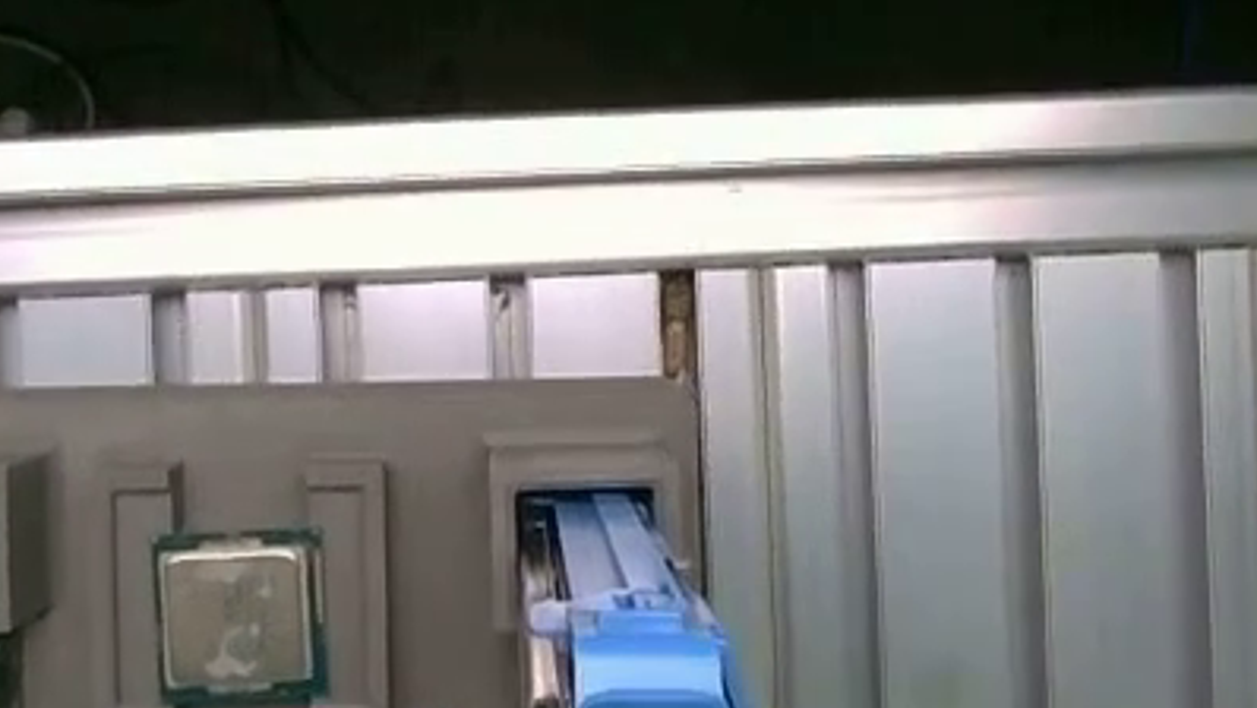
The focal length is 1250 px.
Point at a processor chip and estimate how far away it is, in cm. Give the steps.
Location: (241, 617)
Opposite edges: (158, 621), (319, 613)
Size in the image = √((319 − 158)² + (621 − 613)²) = 161 px
Actual size ≈ 3.5 cm
Depth = focal length × actual size / size in the image = 1250 × 3.5 / 161 = 27.2 cm
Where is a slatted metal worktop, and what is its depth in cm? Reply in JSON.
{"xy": [1103, 554], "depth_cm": 29.7}
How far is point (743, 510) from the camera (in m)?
0.29
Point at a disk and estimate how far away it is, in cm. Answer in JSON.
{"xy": [649, 696], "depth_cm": 13.3}
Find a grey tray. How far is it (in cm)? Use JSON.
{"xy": [408, 428], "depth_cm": 28.5}
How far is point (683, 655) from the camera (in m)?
0.14
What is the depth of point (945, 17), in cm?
114.3
